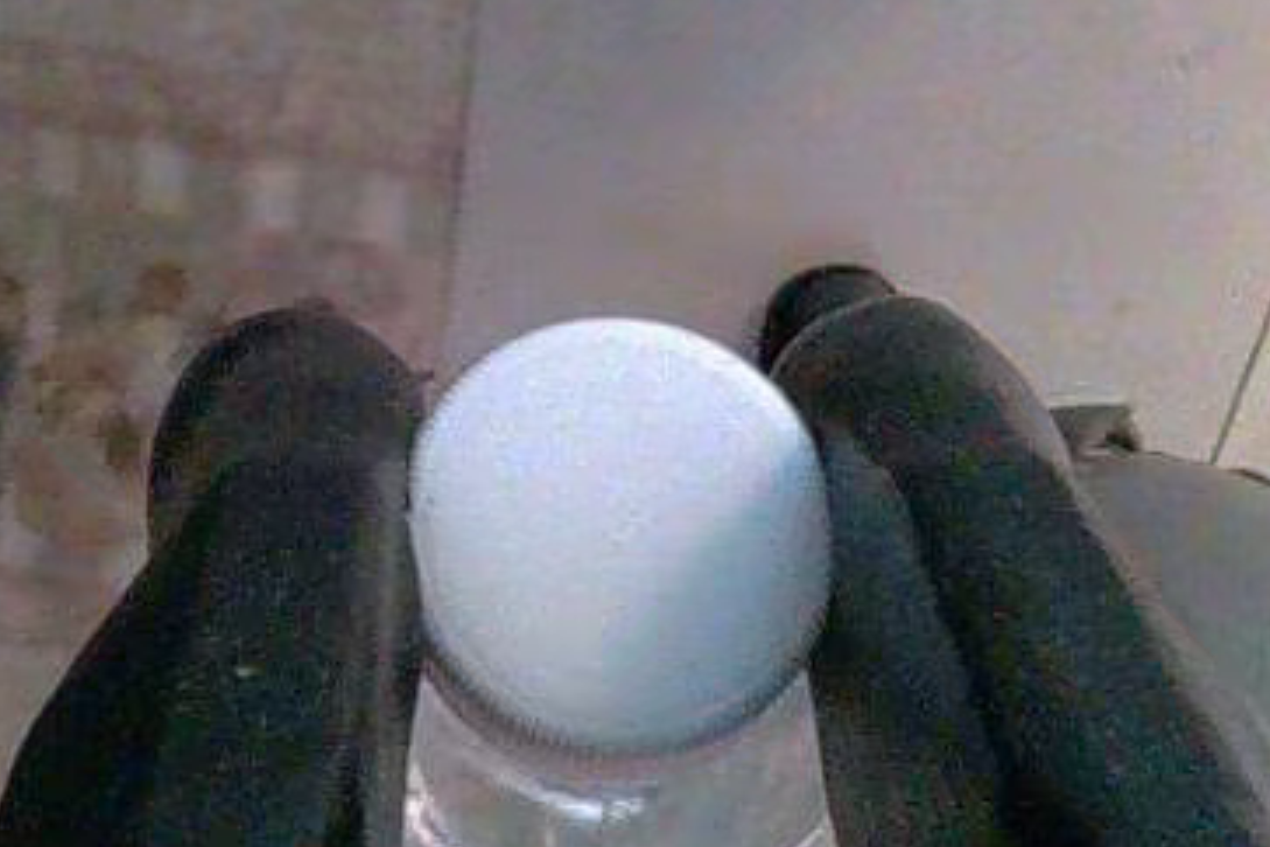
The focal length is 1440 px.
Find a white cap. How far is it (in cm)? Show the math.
Location: (617, 484)
Edge pixels: (621, 320), (621, 750)
Apparent size = 750 - 320 = 430 px
Physical size ≈ 2.6 cm
Depth = focal length * physical size / apparent size = 1440 * 2.6 / 430 = 8.7 cm
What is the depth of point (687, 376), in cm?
8.7
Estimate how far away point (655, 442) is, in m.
0.085
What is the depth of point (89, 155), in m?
0.674
